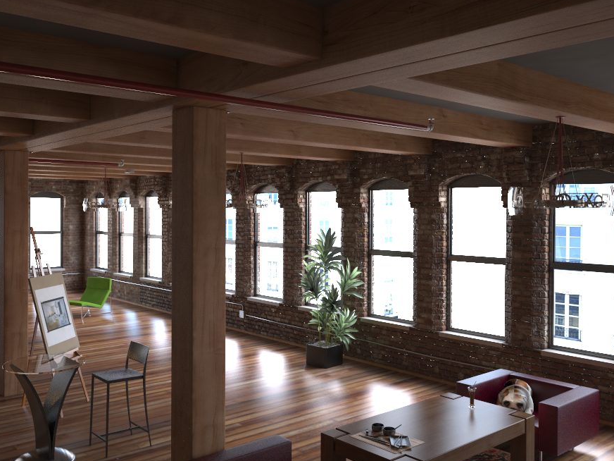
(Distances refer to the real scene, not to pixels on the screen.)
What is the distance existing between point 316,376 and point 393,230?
2.45 meters

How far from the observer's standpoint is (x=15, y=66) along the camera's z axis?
2997 millimetres

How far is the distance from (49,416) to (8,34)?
3.71 m

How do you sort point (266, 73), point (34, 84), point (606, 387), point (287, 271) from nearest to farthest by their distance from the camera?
point (266, 73), point (34, 84), point (606, 387), point (287, 271)

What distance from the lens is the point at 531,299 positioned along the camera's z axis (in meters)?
7.66

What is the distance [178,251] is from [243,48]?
77.6 inches

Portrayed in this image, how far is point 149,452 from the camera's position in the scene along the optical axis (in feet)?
19.8

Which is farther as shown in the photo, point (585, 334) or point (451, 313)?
point (451, 313)

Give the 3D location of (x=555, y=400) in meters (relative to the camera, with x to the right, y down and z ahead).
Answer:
(2.29, 1.57, 5.88)

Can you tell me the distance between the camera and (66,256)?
17.5 meters

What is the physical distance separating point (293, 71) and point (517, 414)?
3867mm

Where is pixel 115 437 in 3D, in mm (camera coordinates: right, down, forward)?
(-1971, 2128, 6431)

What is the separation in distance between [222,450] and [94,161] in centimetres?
658

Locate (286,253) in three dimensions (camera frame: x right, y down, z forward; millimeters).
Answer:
(-370, 404, 11056)

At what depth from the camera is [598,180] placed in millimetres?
7193

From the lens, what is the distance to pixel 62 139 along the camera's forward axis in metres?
6.54

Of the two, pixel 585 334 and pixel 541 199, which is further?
pixel 585 334

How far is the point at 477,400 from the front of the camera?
6021 millimetres

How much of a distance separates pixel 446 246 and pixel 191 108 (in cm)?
524

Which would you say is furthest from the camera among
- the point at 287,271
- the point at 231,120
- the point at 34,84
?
the point at 287,271

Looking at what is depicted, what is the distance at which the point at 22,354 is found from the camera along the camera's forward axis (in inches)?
310

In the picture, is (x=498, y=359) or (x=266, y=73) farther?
(x=498, y=359)

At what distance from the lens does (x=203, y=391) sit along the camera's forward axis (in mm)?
4505
